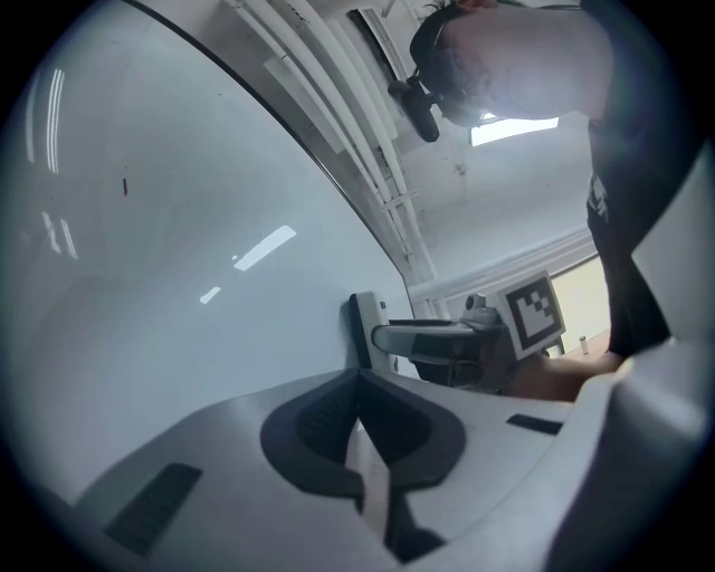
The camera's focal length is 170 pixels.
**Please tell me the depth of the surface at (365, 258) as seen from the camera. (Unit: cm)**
34.8

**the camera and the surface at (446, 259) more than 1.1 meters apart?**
yes

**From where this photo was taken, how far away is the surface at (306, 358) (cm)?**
12.9

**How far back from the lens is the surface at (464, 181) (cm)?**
216.9

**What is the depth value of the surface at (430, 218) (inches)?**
110.7

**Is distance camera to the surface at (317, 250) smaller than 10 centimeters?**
no

